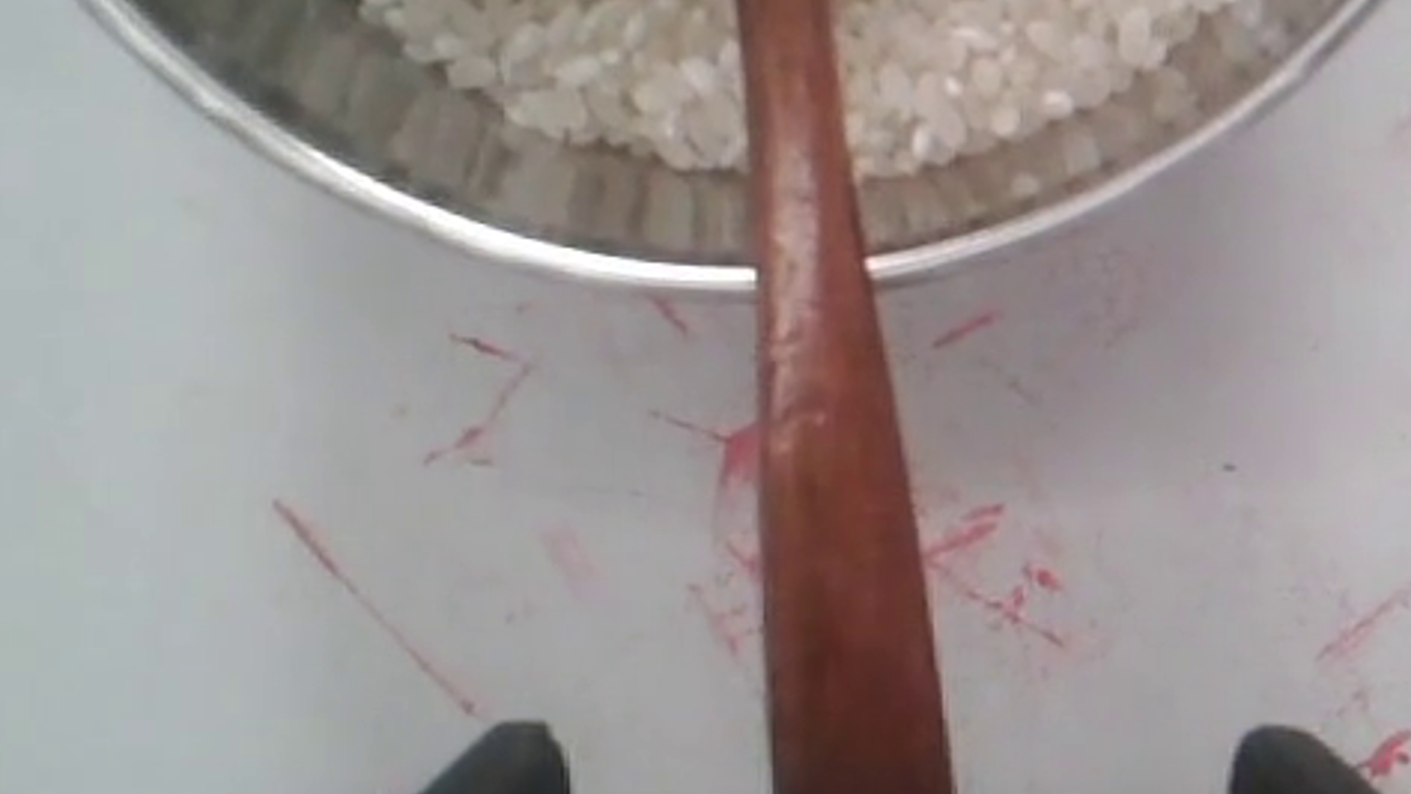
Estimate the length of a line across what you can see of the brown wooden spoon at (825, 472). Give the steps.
Real size ≈ 1.2 cm
Endpoints: (758, 478), (904, 466)
Size in the image = √((904 − 758)² + (478 − 466)²) = 146 px
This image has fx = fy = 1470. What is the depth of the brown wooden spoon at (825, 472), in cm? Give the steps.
Depth = focal length × real size / size in the image = 1470 × 1.2 / 146 = 12.1 cm
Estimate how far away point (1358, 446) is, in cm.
19.8
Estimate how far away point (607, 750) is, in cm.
20.0
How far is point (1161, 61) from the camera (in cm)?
14.0
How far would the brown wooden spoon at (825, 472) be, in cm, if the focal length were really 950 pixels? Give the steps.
Depth = focal length × real size / size in the image = 950 × 1.2 / 146 = 7.8 cm
